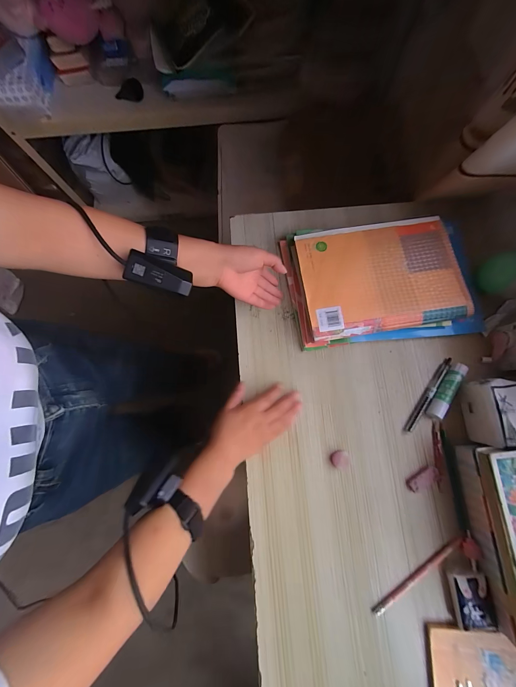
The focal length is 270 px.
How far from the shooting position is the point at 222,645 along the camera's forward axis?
0.94 m

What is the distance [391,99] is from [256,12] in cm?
50.8

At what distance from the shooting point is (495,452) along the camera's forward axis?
354 millimetres

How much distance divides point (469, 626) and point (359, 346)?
0.40 m

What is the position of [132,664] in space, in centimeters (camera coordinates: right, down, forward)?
(-46.7, 119.1, 99.1)

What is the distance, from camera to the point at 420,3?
648mm

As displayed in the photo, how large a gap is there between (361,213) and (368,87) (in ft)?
1.93

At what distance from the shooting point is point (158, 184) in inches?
54.08

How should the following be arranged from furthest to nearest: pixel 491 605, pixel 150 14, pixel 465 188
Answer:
pixel 150 14, pixel 465 188, pixel 491 605

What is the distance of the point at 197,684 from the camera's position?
2.996 feet

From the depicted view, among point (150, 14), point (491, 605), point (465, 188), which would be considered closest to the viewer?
point (491, 605)

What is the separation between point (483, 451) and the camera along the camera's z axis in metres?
0.37

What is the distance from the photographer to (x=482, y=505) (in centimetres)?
36.9

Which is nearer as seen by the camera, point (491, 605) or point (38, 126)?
point (491, 605)

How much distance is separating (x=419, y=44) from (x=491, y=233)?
0.57 metres

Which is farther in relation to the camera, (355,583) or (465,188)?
(465,188)

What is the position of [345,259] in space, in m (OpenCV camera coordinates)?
(0.151, -0.146, 0.463)

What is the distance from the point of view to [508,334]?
42.8 centimetres

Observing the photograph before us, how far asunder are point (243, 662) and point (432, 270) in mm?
1319

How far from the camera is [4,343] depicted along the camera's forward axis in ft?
0.67

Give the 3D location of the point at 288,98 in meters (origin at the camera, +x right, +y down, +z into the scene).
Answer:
(0.105, -0.842, 0.918)

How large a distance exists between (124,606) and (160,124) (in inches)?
50.42
